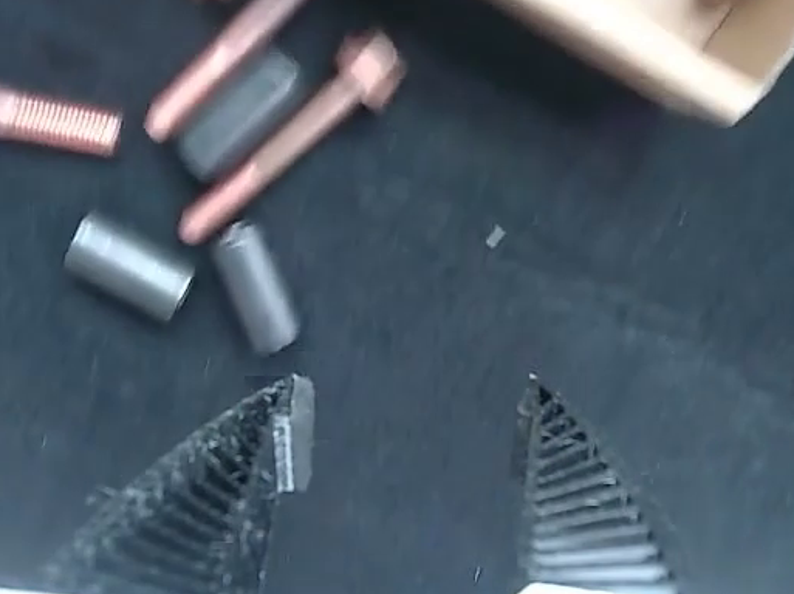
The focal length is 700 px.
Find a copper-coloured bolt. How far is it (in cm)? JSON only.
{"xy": [372, 70], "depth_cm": 19.0}
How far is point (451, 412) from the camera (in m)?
0.23
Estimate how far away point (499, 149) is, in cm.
20.4
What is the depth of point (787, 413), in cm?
23.0
